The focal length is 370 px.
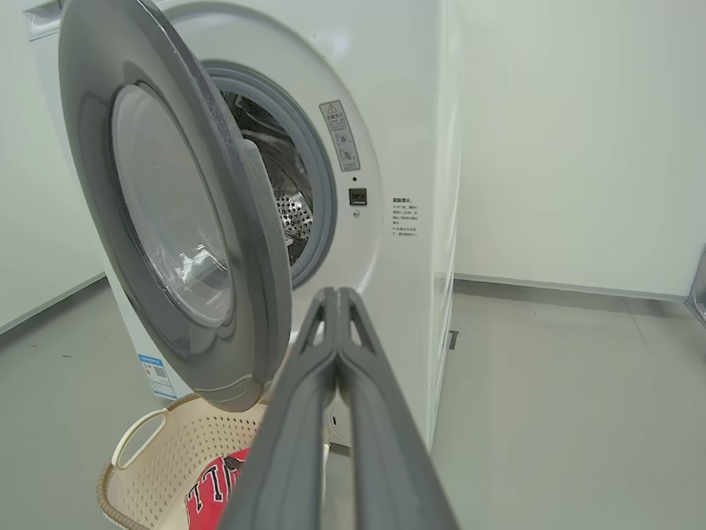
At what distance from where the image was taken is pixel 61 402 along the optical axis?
80.3 cm

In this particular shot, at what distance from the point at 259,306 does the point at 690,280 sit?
113.2cm

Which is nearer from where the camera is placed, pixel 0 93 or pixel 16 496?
pixel 16 496

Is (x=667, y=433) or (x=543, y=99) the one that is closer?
(x=667, y=433)

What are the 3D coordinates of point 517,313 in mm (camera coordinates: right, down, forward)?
(482, 145, 1101)

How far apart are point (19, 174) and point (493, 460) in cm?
149.3

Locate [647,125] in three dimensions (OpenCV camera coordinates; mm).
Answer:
(653, -308, 859)

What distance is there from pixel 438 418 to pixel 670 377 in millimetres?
528

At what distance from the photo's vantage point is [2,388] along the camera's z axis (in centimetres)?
86.4

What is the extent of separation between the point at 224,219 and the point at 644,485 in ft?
2.501

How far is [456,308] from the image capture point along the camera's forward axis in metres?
1.142

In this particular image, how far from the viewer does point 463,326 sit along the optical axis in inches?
41.40

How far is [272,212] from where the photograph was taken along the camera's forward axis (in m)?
0.276

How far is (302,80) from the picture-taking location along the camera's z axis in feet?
1.409

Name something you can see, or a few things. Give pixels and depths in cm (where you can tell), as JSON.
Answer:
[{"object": "basket", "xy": [159, 474], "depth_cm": 53.8}, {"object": "washing machine", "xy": [397, 110], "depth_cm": 39.7}, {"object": "steel drum", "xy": [285, 199]}]

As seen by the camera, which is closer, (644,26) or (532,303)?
(644,26)

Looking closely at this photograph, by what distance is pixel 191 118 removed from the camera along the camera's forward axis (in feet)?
0.815

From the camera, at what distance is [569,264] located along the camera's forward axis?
1031mm
